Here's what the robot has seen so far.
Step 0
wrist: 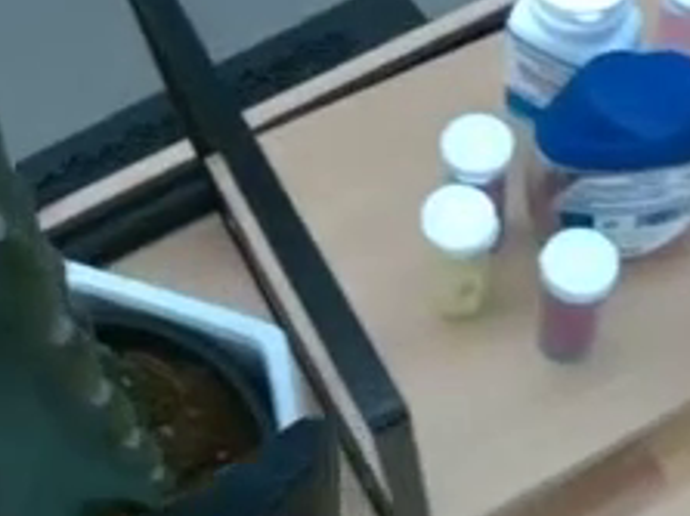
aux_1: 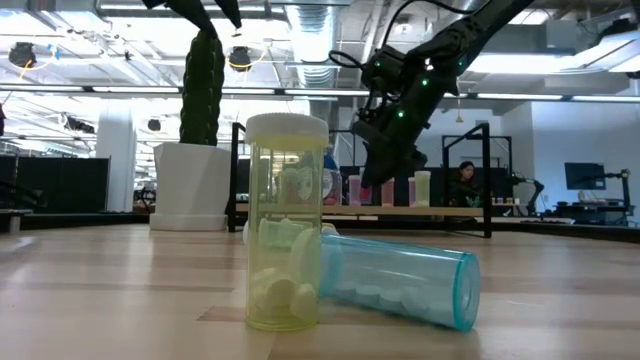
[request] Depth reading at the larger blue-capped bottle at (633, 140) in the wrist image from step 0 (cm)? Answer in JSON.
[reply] {"answer_cm": 33.5}
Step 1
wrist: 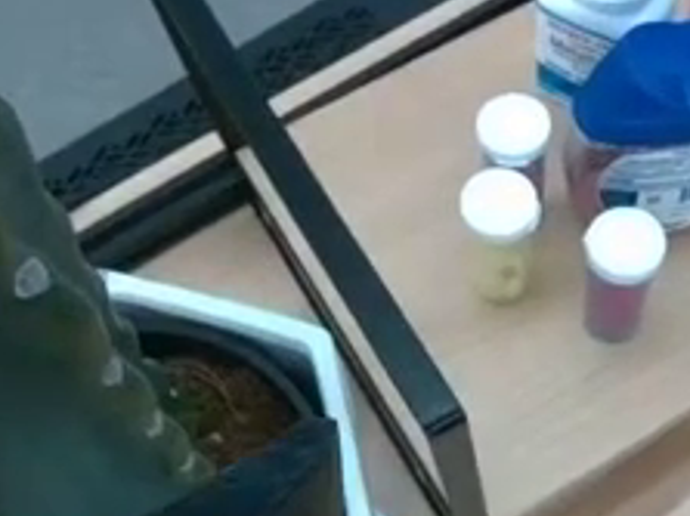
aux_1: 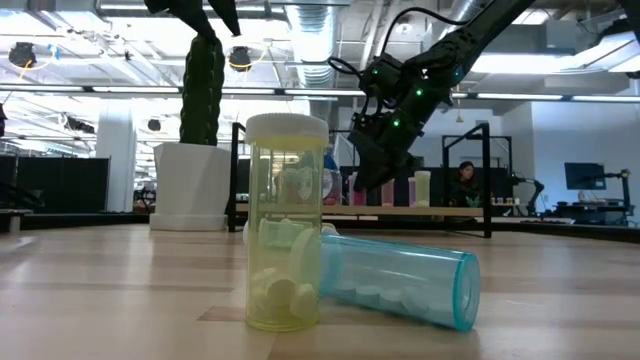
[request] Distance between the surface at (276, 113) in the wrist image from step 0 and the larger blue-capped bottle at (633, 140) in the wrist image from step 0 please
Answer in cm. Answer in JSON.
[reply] {"answer_cm": 21.4}
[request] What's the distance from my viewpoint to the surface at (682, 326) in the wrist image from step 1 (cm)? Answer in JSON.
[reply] {"answer_cm": 37.5}
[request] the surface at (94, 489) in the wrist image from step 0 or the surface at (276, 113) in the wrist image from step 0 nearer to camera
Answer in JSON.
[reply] {"answer": "surface at (94, 489) in the wrist image from step 0"}
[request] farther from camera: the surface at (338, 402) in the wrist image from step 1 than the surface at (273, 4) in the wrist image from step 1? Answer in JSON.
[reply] {"answer": false}
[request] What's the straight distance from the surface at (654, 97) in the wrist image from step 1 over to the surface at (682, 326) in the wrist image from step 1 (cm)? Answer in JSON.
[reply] {"answer_cm": 9.9}
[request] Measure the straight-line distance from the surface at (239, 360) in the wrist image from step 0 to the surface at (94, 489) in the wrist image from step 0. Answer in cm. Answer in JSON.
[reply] {"answer_cm": 7.0}
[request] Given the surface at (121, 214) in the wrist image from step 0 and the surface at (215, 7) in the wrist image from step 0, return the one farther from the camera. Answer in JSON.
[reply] {"answer": "surface at (215, 7) in the wrist image from step 0"}
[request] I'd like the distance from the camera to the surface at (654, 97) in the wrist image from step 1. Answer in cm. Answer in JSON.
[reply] {"answer_cm": 32.3}
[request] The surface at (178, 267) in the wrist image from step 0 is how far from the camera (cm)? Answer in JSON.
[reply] {"answer_cm": 47.2}
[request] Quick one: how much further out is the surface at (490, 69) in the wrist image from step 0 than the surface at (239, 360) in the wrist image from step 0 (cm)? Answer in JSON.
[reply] {"answer_cm": 15.4}
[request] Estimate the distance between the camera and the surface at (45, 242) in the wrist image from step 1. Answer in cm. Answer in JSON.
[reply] {"answer_cm": 13.5}
